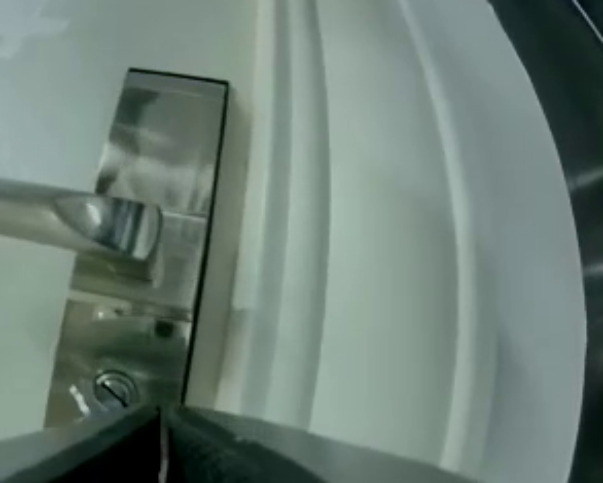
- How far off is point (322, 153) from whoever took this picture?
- Around 6.5 in.
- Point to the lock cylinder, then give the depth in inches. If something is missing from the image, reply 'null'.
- (108, 391), 4.4 in
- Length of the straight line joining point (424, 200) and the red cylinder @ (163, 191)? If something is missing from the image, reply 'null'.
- null
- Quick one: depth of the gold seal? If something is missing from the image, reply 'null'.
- null
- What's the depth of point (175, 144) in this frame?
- About 6.6 in.
